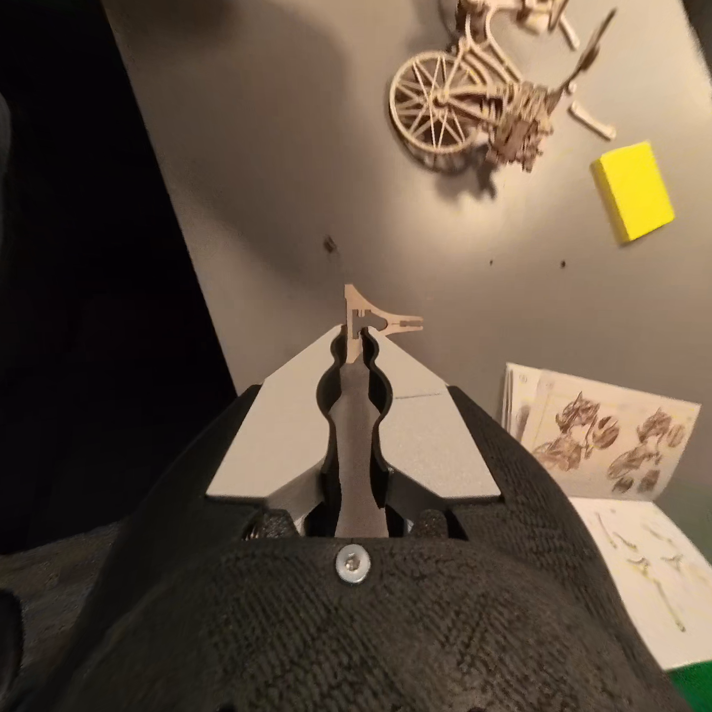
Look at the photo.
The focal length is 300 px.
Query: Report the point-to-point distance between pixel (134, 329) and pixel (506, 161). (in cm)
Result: 30.0cm
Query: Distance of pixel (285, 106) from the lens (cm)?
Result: 17.5cm
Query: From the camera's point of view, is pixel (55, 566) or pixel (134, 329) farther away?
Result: Pixel (55, 566)
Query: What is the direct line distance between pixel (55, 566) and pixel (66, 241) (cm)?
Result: 87.9cm
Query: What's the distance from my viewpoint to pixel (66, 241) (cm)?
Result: 20.2cm
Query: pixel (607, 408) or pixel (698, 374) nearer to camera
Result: Pixel (607, 408)
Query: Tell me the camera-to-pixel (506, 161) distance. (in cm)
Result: 21.2cm
